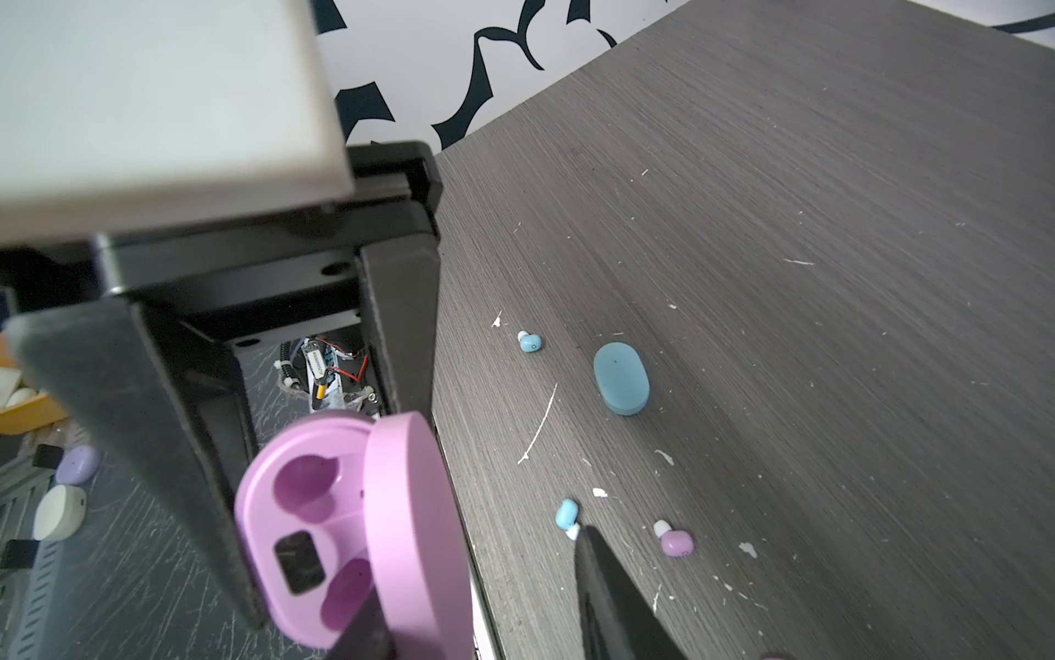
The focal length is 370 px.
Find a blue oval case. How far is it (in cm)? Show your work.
Position in the image: (621, 374)
Edges: (598, 387), (644, 370)
Span in the image = sqrt((644 - 598)**2 + (387 - 370)**2) = 49 px
True span ~ 4.1 cm
Depth = focal length * true span / span in the image = 370 * 4.1 / 49 = 31.0 cm
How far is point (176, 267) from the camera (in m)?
0.083
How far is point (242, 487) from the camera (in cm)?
8.7
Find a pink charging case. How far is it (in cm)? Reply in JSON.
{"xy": [335, 459], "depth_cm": 9.5}
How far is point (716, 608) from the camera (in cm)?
25.0
